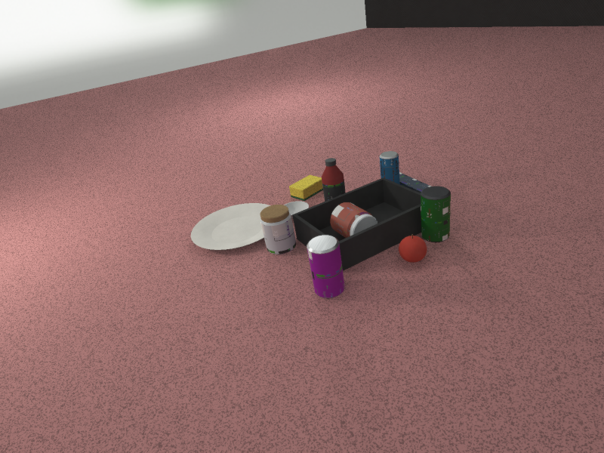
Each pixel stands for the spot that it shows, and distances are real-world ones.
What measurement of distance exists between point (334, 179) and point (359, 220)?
20.1cm

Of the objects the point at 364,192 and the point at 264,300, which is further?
the point at 364,192

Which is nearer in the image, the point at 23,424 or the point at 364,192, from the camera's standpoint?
the point at 23,424

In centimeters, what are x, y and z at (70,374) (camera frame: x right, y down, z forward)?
(-44.7, 28.6, 79.3)

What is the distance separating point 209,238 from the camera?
3.828 feet

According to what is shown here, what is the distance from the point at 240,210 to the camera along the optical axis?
4.194 ft

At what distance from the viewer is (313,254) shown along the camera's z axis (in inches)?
32.20

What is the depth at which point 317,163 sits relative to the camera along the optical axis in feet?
5.10

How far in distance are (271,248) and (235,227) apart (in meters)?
0.21

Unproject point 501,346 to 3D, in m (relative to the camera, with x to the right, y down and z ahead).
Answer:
(0.337, 0.202, 0.694)

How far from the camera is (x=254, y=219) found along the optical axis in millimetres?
1229

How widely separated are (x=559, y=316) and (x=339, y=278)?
0.40m

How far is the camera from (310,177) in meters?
1.34

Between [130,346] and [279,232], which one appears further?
[279,232]

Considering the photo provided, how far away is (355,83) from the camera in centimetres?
268.8

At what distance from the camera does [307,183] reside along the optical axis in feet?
4.29

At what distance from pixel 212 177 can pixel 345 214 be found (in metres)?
0.76
